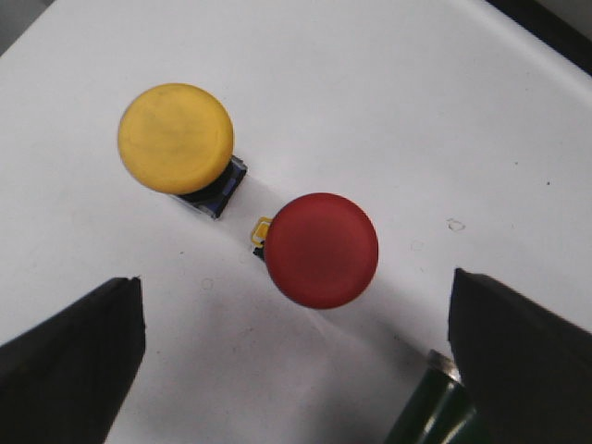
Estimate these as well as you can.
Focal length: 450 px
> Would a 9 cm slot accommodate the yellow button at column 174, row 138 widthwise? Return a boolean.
True
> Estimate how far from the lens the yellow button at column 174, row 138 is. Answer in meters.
About 0.151 m
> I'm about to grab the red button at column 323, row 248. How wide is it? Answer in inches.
About 1.5 in
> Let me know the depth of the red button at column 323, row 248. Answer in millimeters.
About 150 mm
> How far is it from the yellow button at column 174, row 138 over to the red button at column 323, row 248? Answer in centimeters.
About 6.1 cm
